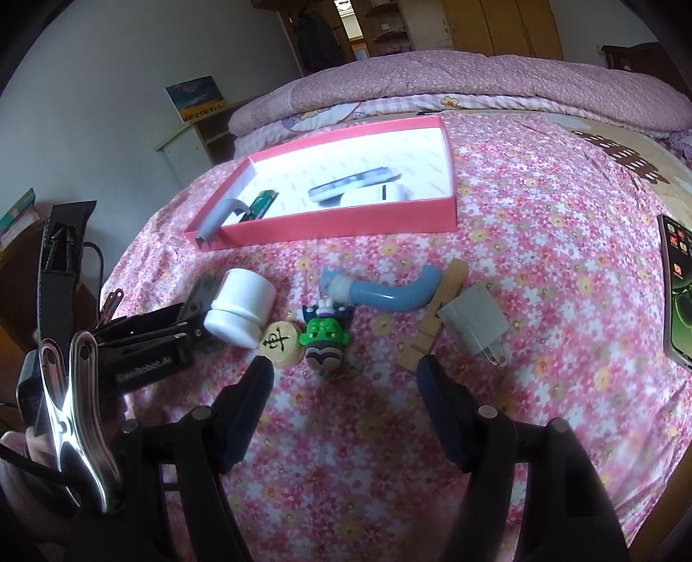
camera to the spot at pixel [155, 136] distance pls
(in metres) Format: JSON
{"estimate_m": 1.142}
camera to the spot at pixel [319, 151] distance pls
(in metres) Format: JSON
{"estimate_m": 0.325}
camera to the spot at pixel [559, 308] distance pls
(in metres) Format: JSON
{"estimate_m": 0.120}
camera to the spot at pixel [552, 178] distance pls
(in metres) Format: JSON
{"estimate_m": 0.181}
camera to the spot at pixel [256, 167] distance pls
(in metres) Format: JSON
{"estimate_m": 0.362}
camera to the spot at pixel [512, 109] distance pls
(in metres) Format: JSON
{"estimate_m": 0.518}
